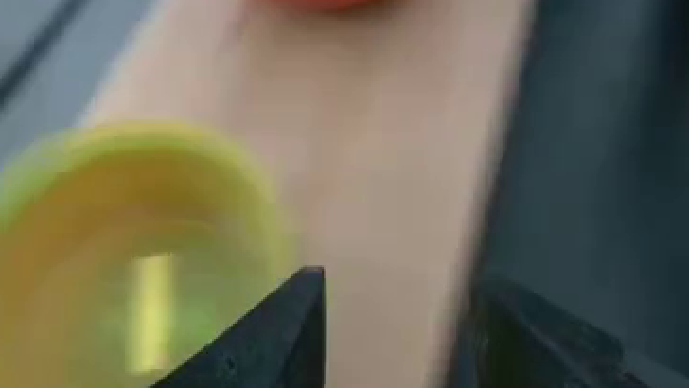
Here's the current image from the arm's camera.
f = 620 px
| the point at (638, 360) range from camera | 71 mm |
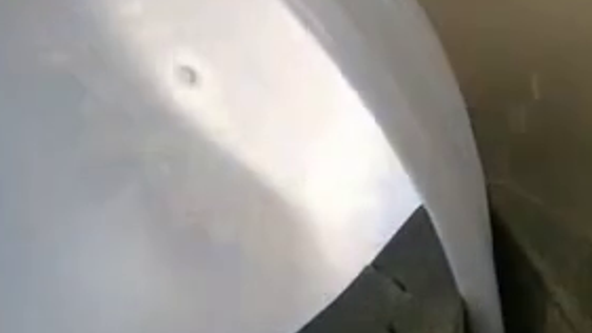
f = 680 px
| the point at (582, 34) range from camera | 271 mm |
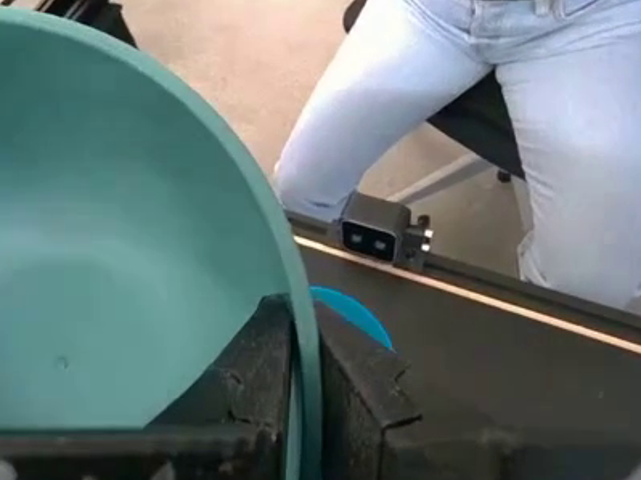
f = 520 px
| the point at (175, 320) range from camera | 139 mm |
